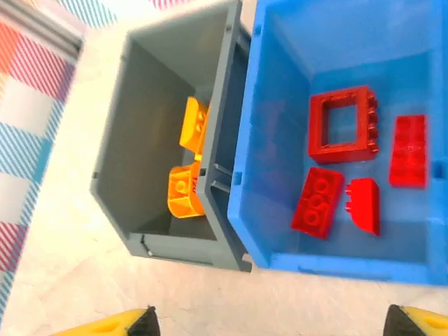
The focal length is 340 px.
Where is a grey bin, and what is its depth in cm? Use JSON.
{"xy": [157, 82], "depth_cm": 41.5}
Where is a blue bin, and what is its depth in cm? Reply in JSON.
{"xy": [262, 160], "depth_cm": 29.1}
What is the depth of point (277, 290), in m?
0.352
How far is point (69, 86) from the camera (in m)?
0.724
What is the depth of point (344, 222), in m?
0.333
